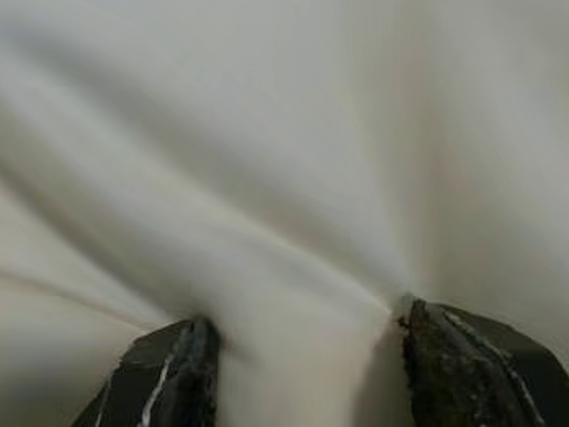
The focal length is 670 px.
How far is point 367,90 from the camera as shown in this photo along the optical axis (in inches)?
4.43

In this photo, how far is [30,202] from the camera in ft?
0.33

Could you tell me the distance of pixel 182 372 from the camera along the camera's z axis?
0.260ft

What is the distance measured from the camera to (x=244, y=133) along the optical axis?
106 mm

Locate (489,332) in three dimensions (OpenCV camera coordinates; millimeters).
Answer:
(26, 15, 85)

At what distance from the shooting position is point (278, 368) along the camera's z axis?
98 mm

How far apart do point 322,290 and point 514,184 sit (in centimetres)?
3.3

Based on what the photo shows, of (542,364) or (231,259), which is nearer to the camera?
(542,364)

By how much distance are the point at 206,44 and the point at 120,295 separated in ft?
0.14

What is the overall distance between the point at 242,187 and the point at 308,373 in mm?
30

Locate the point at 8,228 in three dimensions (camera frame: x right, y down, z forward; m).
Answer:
(-0.042, 0.002, 0.101)

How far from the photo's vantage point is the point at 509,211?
0.342ft

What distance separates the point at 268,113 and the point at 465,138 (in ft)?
0.10

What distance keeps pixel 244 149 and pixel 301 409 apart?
4.0cm

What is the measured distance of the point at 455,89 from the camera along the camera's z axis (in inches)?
4.37

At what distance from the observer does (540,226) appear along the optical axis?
10.2cm

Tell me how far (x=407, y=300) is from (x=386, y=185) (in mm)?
18

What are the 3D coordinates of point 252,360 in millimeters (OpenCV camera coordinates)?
(-5, 22, 98)

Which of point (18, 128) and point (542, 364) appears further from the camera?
point (18, 128)

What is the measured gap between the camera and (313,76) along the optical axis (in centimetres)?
11.2
